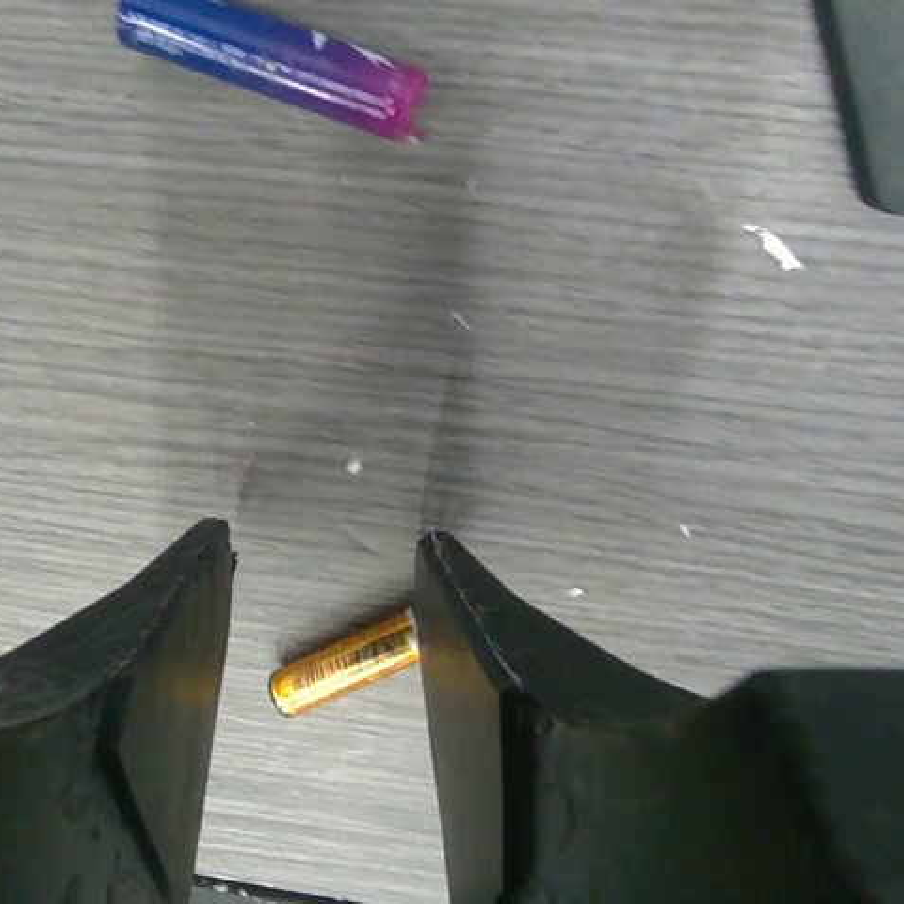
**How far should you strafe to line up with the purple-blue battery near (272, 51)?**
Should be 0.006 metres left.

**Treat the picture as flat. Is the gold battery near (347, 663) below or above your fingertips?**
The gold battery near (347, 663) appears below the fingertips in the picture.

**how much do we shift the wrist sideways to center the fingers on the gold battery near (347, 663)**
0.005 metres right to line up with the gold battery near (347, 663).

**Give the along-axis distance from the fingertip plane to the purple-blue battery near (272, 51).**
About 0.031 metres, forward only.

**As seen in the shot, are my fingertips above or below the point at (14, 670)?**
The fingertips appear above the point at (14, 670) in the shot.

